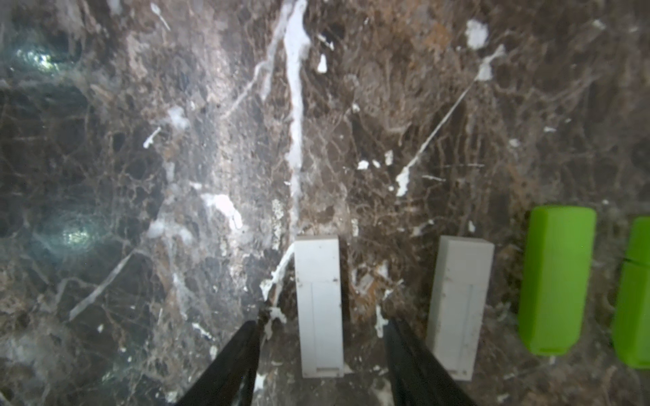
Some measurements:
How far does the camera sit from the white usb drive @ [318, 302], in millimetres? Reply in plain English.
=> The camera is separated from the white usb drive @ [318, 302] by 94 mm.
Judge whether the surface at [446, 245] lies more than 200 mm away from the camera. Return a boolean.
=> false
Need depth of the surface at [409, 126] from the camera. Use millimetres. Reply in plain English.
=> By my estimate, the surface at [409, 126] is 89 mm from the camera.
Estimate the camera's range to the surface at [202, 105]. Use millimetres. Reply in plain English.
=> Seen from the camera, the surface at [202, 105] lies at a depth of 89 mm.
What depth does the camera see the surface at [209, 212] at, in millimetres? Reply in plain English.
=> The camera is separated from the surface at [209, 212] by 95 mm.
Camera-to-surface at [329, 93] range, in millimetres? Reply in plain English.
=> In this image, the depth of the surface at [329, 93] is roughly 88 mm.
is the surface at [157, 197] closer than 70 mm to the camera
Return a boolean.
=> false
